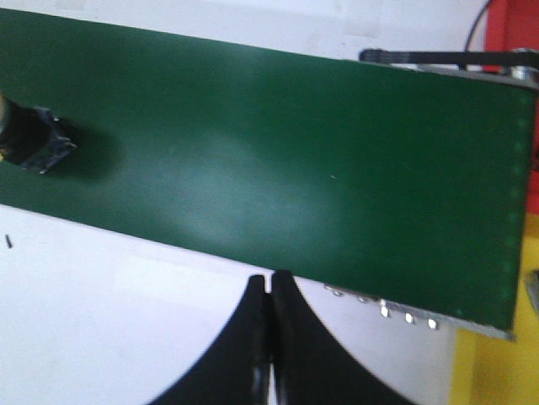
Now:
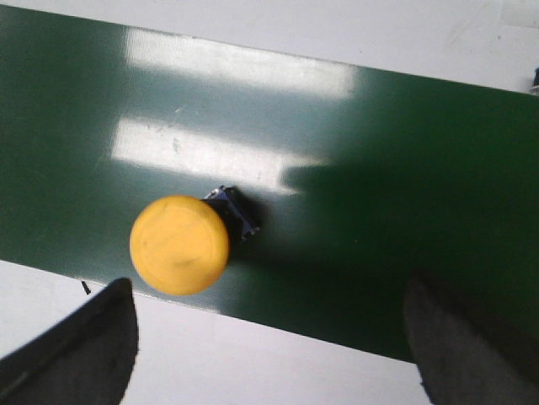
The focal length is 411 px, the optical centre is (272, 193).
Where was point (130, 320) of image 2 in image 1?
on the gripper
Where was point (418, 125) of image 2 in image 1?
[255, 82]
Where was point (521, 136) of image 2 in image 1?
[325, 89]
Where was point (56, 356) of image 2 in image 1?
on the gripper
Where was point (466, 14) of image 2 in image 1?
[320, 28]
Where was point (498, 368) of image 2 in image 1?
on the gripper
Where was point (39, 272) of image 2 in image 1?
out of view
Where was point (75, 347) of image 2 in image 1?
on the gripper
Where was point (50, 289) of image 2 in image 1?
out of view
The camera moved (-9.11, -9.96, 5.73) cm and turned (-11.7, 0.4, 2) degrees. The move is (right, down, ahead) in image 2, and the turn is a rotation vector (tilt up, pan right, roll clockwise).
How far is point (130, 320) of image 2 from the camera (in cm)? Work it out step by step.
In image 1: it moves with the camera, so can't triangulate
Depth ≈ 10.8 cm
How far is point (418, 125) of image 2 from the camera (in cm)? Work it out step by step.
In image 1: (255, 82)
Lens distortion: small
Without the rotation = (255, 82) rotated by (11.7, -0.4, -2) degrees = (245, -14)
Shift in x = 245 - 418 = -173 px
Pixels from centre = 245 - 272 = -27 px
Depth = (focal length × move right - pixels from centre × move ahead) / shift = (411 × (-9.11) - (-27) × 5.73) / (-173) = (-3744.21 - (-154.71)) / (-173) = -3589.5 / (-173) = 20.7 cm
